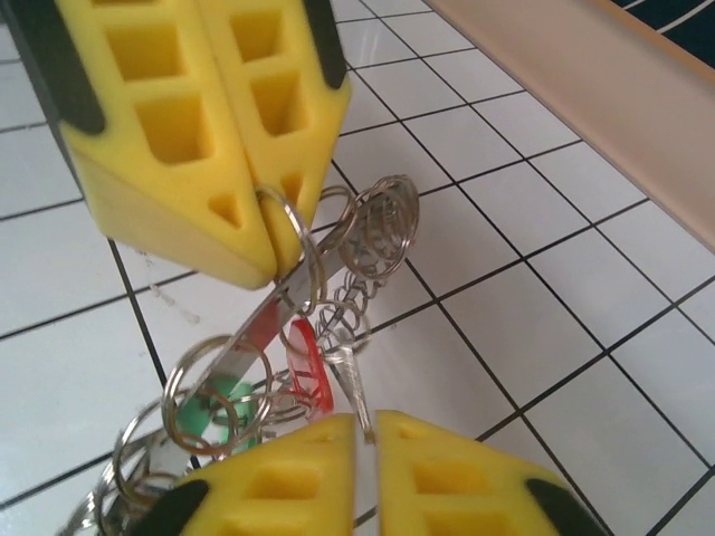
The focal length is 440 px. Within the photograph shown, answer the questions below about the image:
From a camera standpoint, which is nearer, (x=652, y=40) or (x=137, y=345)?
(x=137, y=345)

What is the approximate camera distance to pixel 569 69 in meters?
0.54

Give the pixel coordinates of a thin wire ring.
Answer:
[299, 232]

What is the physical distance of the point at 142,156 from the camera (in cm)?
6.7

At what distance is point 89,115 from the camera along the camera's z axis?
6.3 centimetres

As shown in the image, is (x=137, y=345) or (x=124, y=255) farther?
(x=124, y=255)

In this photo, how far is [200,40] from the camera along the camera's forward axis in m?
0.07

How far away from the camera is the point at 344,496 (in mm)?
62

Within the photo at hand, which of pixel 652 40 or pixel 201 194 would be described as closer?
pixel 201 194

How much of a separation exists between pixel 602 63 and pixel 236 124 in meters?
0.57

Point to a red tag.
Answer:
(304, 369)

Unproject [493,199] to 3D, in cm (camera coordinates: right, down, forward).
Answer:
(13.1, -7.1, 42.5)

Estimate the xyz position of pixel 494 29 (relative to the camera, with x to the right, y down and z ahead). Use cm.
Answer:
(19.0, -33.7, 60.7)

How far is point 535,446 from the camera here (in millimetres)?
293

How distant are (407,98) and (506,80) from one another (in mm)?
155

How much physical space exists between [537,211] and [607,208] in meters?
0.08

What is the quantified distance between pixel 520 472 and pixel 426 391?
0.799 feet

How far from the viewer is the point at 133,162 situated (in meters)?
0.07

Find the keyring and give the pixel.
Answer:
(310, 252)

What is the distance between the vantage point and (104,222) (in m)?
0.08
